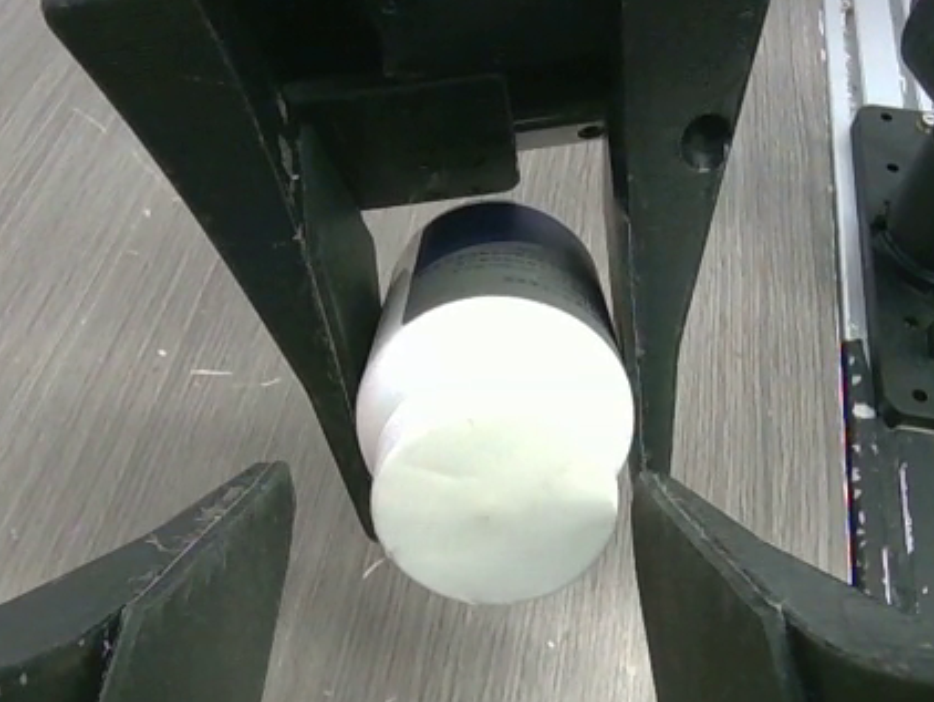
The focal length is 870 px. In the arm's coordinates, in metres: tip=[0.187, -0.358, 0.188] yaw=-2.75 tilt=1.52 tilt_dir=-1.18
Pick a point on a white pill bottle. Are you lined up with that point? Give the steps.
White pill bottle: pixel (494, 395)
Where the gripper would land if lowered straight down: (459, 485)
Gap right in the image ~ 0.006 m
Gap up in the image ~ 0.001 m
Image right, in the arm's axes = (cos(yaw), sin(yaw)) = (cos(-2.75), sin(-2.75)) = (-0.924, -0.382)
Image up, in the arm's axes = (-sin(yaw), cos(yaw)) = (0.382, -0.924)
Move = gap right * image right + gap up * image up = 0.006 * (-0.924, -0.382) + 0.001 * (0.382, -0.924) = (-0.005, -0.003) m
Target = tip + move = (0.187, -0.358) + (-0.005, -0.003) = (0.182, -0.361) m
Length of the move = sqrt((-0.005)**2 + (-0.003)**2) = 0.006 m
Lined up (within 0.02 m)? 0.006 < 0.02, so yes
